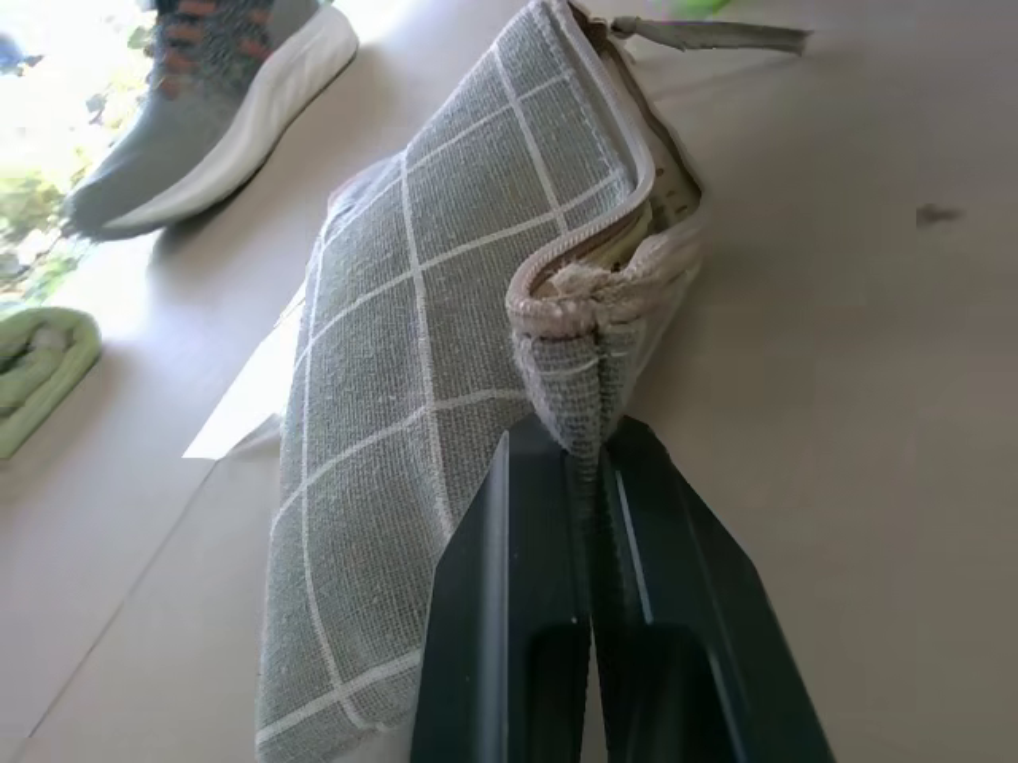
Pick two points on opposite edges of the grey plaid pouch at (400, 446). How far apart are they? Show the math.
Real span ≈ 16.7 cm
Opposite edges: (259, 708), (617, 47)
Apparent span = √((617 - 259)² + (708 - 47)²) = 752 px
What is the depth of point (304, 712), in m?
0.12
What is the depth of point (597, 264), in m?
0.09
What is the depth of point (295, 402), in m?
0.16
